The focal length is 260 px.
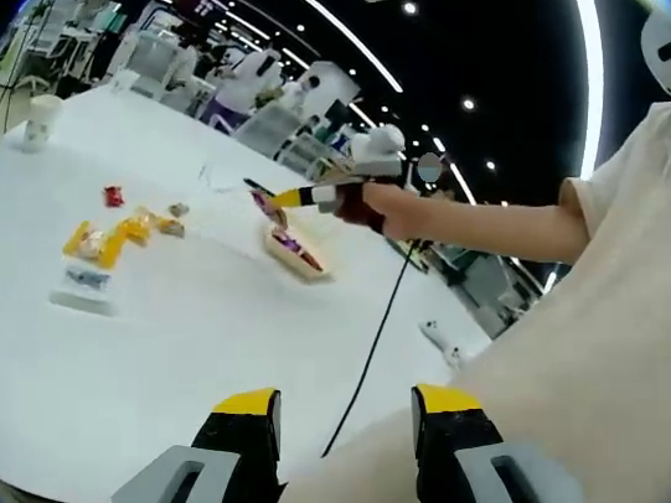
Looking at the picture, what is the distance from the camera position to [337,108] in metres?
3.62

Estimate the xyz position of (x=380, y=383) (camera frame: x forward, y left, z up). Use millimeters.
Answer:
(402, -75, -223)

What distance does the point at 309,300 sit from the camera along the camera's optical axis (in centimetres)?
47.1

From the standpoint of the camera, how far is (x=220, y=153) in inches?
30.69

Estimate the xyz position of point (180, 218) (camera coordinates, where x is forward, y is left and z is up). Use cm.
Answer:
(38.0, 25.7, 5.8)

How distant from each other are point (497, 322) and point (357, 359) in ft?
17.10

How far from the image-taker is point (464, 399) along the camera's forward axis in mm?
82

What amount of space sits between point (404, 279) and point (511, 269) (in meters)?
4.85

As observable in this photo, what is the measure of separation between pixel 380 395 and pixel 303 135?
3127 millimetres

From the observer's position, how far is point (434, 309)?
1080 millimetres

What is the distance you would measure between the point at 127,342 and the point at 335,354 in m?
0.30

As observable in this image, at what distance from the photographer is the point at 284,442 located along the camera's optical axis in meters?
0.21

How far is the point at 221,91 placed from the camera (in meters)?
1.93

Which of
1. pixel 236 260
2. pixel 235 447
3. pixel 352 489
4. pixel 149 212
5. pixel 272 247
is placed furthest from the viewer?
pixel 272 247

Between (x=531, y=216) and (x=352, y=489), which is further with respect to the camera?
(x=531, y=216)

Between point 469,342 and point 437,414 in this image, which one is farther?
point 469,342

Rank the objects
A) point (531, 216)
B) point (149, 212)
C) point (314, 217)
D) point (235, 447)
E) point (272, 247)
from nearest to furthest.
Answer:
point (235, 447), point (531, 216), point (149, 212), point (272, 247), point (314, 217)

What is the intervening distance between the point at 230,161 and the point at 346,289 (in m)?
0.56

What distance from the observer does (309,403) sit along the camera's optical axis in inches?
10.97

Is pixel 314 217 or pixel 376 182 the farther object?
pixel 314 217

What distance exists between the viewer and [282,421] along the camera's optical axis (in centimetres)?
23.2

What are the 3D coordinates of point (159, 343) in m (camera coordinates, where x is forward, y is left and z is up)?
(0.205, 0.175, -0.088)

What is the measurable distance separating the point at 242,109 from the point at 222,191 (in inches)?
80.78
